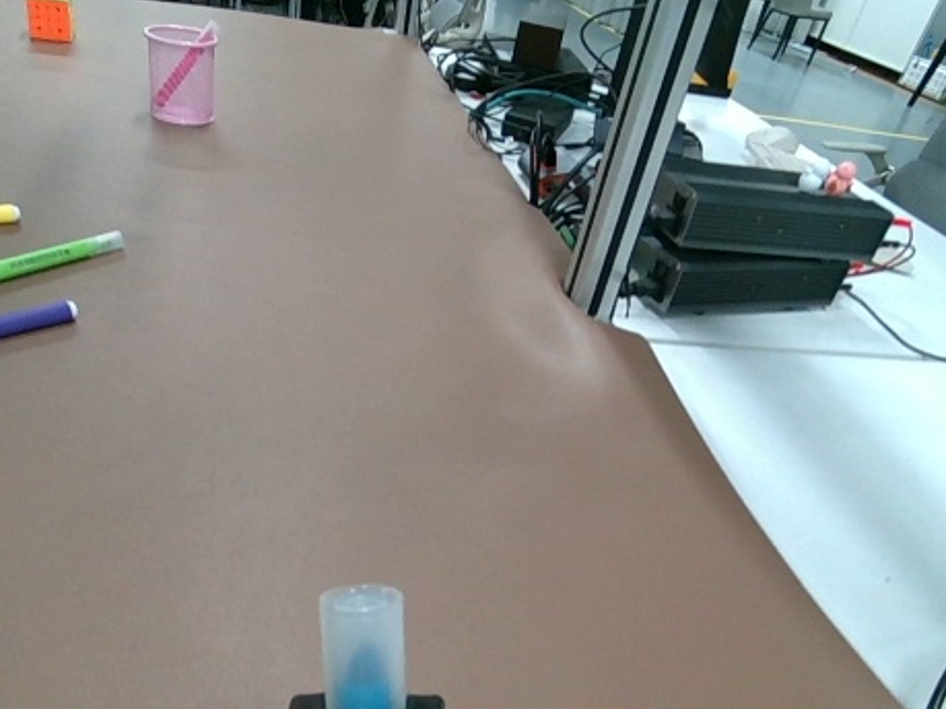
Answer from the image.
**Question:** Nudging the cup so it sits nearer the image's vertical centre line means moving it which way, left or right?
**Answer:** right

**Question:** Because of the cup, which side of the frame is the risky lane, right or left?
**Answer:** left

